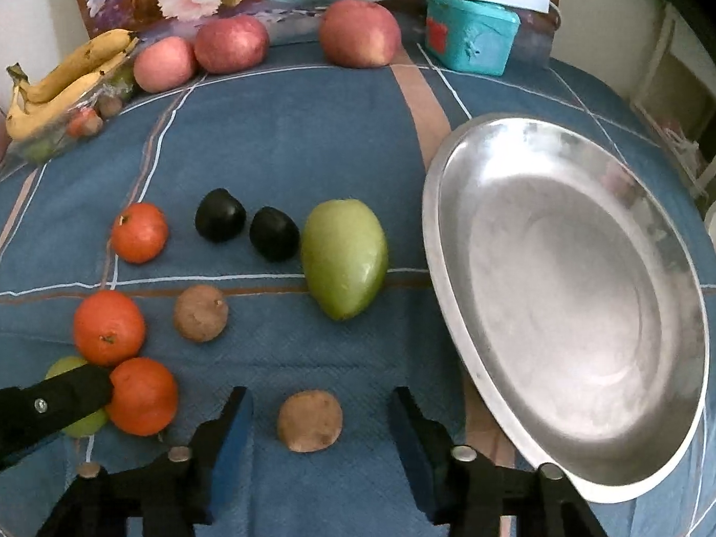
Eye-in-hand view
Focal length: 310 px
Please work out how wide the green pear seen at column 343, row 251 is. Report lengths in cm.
I'd estimate 3.5 cm.
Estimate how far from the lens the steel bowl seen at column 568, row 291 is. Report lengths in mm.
About 134 mm.
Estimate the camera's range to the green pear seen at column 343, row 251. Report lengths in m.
0.118 m or so.
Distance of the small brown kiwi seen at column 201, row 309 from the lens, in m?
Roughly 0.129 m.
